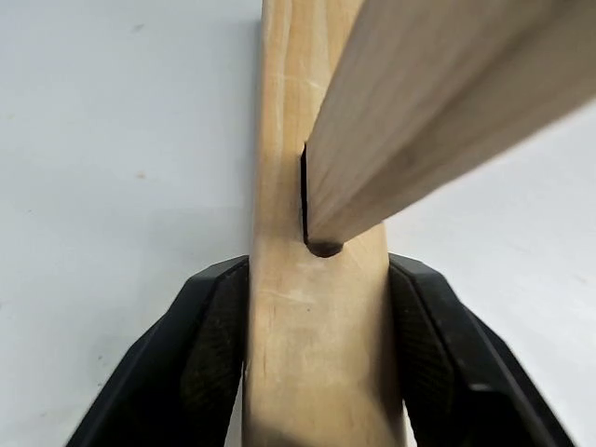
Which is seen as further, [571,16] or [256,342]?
[256,342]

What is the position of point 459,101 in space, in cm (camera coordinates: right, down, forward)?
(1.7, -1.6, 3.2)

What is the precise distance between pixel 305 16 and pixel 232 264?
0.328 ft

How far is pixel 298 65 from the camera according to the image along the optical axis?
10.2 centimetres

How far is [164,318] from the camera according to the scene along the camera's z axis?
6.2 centimetres

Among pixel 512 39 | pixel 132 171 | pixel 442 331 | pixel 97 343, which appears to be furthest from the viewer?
pixel 132 171

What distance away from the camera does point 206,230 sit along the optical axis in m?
0.10

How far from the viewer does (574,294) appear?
104 millimetres

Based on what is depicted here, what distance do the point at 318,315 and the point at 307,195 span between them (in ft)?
0.11

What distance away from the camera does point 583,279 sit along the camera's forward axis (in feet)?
0.34

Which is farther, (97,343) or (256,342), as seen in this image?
(97,343)

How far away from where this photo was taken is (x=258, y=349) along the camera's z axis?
7.2 centimetres

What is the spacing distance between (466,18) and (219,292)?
0.07 m

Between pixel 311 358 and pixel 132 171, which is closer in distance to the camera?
pixel 311 358

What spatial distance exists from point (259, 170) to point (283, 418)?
2.67 inches

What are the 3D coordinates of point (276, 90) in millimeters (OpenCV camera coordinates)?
(-11, -52, 98)

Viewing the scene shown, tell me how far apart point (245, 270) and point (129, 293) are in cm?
4.7

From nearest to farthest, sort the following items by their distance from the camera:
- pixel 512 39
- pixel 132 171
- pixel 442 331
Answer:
1. pixel 512 39
2. pixel 442 331
3. pixel 132 171

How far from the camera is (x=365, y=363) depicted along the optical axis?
7.3 cm

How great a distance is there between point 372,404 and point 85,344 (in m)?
0.09

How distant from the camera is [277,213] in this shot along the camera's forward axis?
0.271ft

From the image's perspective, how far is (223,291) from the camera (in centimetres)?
7.1

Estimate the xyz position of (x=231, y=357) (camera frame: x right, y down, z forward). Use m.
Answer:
(-0.021, 0.031, 0.075)
